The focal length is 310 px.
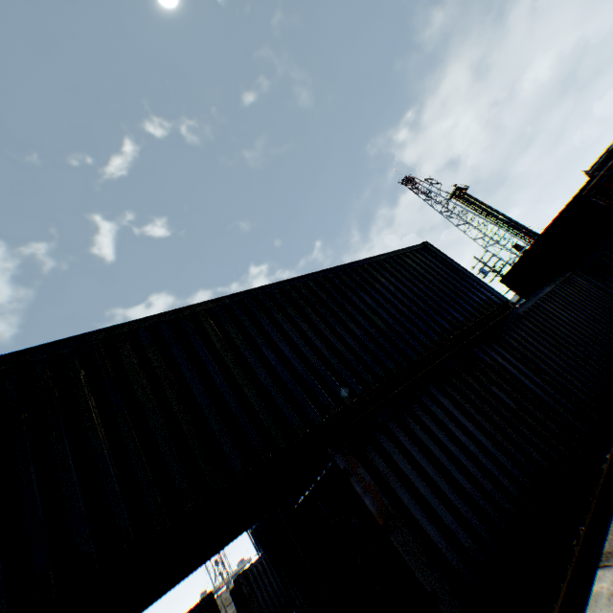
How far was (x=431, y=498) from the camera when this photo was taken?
12.9 ft

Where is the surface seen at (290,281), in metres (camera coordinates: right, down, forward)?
(-0.32, -0.52, 6.27)

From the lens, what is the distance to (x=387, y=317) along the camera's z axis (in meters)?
6.26

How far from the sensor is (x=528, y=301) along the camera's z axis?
8430 millimetres

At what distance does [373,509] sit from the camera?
361 cm

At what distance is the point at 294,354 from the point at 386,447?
6.21 ft

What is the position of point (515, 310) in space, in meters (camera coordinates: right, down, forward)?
(5.38, 0.11, 7.88)

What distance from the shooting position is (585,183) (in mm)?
17297

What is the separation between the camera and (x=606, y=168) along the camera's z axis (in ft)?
18.2

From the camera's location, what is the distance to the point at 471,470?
14.3 feet

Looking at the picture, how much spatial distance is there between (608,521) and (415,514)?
2.97 m

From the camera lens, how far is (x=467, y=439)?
4.71 metres

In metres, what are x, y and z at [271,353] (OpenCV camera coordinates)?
(-0.55, 0.75, 4.85)

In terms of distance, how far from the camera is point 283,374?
464cm
